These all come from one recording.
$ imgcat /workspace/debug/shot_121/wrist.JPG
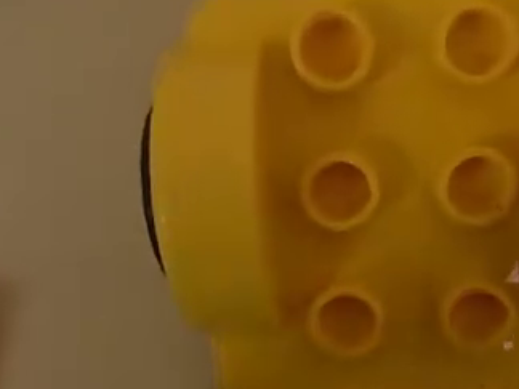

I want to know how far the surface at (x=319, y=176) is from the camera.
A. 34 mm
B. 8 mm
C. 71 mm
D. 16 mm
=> C. 71 mm
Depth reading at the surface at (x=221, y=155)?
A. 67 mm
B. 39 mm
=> A. 67 mm
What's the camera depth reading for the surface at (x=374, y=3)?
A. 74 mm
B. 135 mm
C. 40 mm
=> A. 74 mm
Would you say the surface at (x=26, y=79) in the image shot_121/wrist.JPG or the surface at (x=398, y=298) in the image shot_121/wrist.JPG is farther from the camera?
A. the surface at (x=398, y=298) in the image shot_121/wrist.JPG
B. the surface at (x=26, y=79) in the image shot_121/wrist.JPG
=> B. the surface at (x=26, y=79) in the image shot_121/wrist.JPG
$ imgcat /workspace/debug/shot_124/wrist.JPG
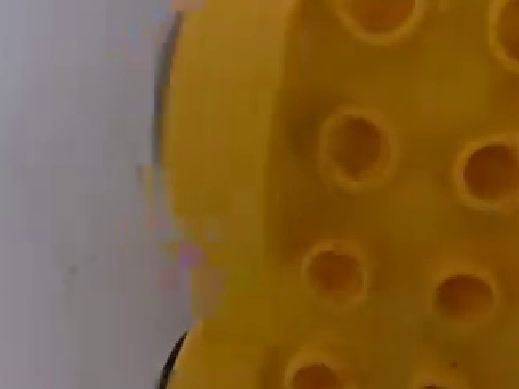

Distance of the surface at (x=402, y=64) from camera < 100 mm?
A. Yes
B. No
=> A. Yes
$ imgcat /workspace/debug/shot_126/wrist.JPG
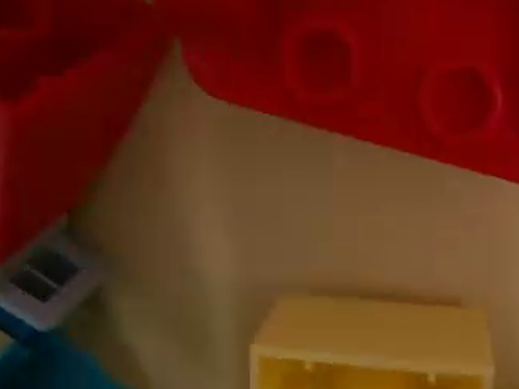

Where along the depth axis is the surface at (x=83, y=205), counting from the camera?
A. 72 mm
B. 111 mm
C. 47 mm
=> B. 111 mm
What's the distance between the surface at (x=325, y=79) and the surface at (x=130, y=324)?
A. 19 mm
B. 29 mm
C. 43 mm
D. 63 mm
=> D. 63 mm
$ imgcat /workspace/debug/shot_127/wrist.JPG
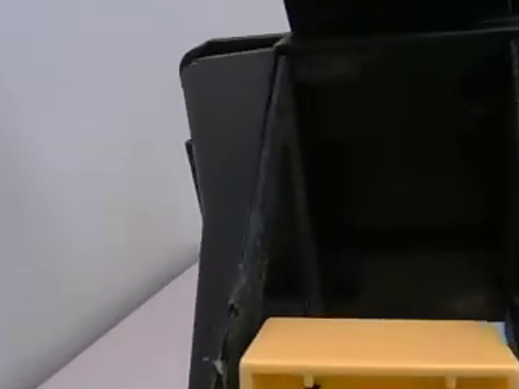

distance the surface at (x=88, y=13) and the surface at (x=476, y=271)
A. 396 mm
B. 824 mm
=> A. 396 mm
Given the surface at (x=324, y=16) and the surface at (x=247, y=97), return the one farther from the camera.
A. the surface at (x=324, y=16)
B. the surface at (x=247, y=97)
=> A. the surface at (x=324, y=16)
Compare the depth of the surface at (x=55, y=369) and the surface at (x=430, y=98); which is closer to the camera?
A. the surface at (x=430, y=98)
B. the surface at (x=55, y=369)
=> A. the surface at (x=430, y=98)
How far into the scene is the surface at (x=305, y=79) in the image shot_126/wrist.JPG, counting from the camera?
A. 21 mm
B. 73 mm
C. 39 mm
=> B. 73 mm
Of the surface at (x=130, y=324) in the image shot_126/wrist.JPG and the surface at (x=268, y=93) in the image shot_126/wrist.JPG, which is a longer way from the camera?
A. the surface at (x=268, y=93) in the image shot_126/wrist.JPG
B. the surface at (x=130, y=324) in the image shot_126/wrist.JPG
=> B. the surface at (x=130, y=324) in the image shot_126/wrist.JPG
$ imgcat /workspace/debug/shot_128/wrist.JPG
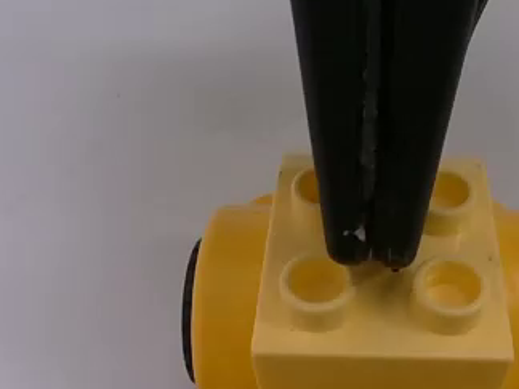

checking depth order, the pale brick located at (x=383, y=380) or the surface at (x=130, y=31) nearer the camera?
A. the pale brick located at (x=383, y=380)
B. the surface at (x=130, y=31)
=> A. the pale brick located at (x=383, y=380)
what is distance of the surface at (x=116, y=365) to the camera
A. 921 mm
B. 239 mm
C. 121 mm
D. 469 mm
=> C. 121 mm
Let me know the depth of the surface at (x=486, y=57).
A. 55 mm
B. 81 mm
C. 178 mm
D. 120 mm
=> C. 178 mm
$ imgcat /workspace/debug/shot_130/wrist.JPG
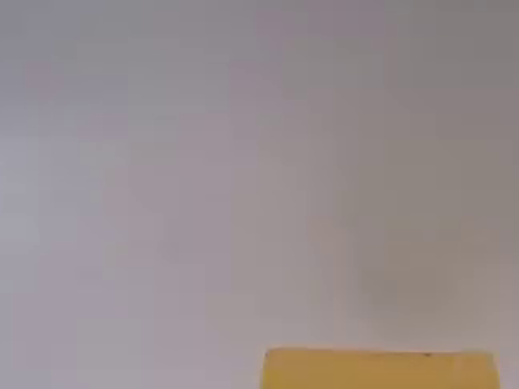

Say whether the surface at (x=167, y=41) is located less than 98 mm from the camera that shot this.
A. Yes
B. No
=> B. No
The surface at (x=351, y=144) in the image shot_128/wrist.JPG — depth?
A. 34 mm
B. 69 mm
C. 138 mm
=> B. 69 mm
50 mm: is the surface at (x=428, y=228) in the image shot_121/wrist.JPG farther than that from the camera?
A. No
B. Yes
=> B. Yes
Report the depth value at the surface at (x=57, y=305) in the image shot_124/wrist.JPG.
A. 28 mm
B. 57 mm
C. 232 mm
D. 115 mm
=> D. 115 mm
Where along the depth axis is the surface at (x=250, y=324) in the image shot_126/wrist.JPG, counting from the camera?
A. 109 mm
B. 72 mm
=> A. 109 mm
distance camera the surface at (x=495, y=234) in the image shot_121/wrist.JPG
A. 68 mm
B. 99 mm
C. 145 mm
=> A. 68 mm
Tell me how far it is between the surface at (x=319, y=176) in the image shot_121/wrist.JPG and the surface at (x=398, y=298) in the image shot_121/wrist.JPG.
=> 17 mm
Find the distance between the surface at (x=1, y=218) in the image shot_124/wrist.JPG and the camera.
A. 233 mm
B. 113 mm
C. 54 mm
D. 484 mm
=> B. 113 mm
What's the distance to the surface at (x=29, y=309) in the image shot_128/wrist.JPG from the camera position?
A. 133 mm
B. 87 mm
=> A. 133 mm
